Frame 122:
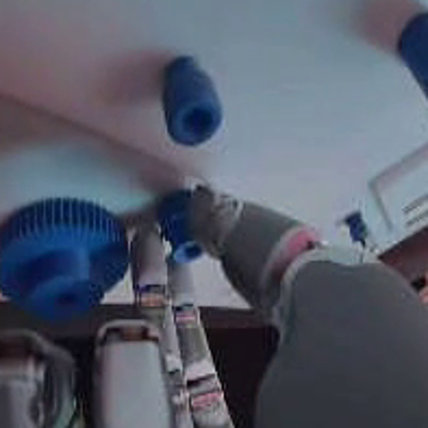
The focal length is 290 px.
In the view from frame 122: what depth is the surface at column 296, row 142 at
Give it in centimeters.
12.2 centimetres.
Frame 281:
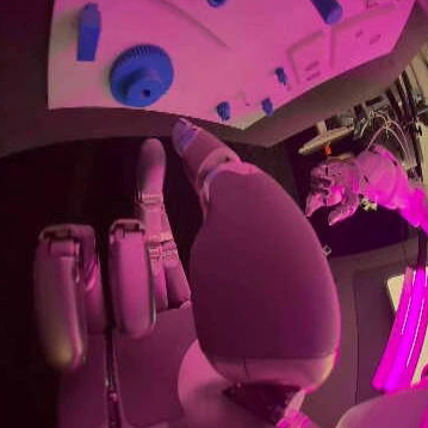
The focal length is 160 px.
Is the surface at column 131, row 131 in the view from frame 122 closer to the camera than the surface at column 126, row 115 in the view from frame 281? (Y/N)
Y.
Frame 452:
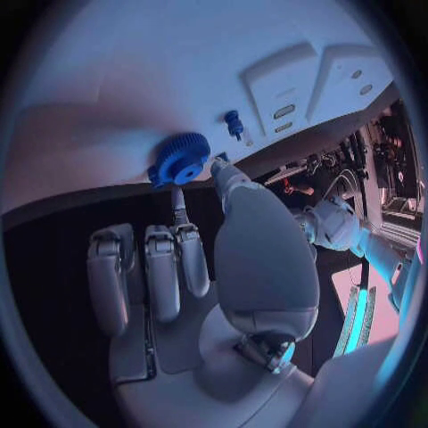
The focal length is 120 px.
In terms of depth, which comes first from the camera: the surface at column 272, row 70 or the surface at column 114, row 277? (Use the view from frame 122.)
The surface at column 272, row 70.
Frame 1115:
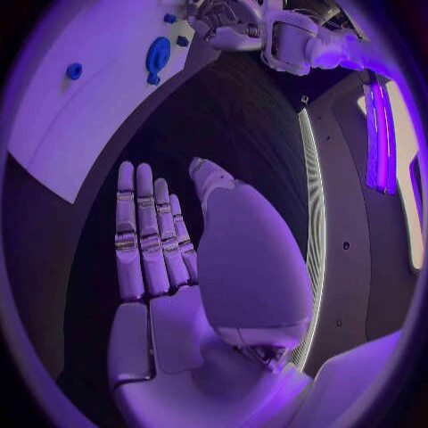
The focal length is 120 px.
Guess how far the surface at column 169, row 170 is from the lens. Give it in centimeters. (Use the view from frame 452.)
12.0 centimetres.
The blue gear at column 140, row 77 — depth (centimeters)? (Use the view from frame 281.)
10.6 centimetres.
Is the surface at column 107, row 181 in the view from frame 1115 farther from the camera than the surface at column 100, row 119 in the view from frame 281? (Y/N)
Y.
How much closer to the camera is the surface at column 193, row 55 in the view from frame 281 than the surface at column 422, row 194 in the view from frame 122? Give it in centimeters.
5.9 centimetres.
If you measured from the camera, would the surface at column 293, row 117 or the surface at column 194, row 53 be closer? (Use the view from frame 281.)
The surface at column 194, row 53.
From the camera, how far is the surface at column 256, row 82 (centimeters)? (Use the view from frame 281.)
21.1 centimetres.
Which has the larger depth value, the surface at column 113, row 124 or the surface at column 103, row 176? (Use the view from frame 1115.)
The surface at column 103, row 176.
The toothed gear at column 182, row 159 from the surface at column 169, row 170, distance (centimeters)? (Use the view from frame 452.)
1.8 centimetres.
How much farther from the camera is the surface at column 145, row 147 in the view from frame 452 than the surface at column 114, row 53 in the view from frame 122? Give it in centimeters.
2.1 centimetres.
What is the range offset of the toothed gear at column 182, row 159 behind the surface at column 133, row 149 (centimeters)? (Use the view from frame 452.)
2.6 centimetres.
